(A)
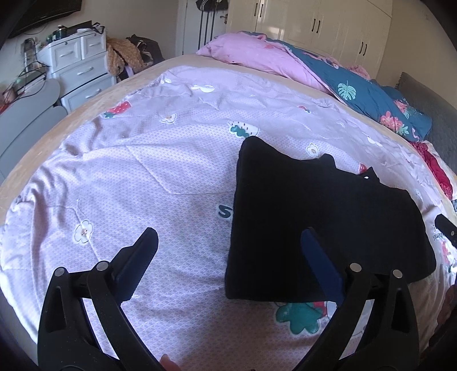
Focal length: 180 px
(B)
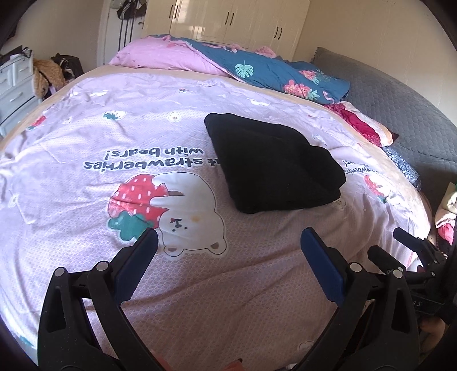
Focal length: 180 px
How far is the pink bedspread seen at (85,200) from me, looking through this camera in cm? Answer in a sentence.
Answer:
Its depth is about 18.3 cm.
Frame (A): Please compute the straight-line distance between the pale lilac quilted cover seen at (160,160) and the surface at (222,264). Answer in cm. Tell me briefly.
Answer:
About 16.7 cm apart.
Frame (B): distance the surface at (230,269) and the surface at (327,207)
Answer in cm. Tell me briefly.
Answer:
roughly 21.1 cm
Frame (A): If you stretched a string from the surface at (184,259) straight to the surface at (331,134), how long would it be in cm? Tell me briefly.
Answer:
Estimated: 44.3 cm.
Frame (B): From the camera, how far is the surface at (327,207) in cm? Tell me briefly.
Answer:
27.8 cm.
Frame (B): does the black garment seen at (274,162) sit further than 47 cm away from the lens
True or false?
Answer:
False.
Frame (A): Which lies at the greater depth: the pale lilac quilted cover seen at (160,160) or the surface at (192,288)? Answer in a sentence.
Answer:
The more distant is the pale lilac quilted cover seen at (160,160).
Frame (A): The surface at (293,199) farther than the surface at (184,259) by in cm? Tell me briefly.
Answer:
Roughly 4.4 cm farther from the camera.
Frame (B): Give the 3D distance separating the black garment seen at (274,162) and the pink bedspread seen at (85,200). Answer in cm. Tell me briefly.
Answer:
roughly 27.3 cm
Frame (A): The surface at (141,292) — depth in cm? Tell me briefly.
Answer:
Approximately 12.5 cm.
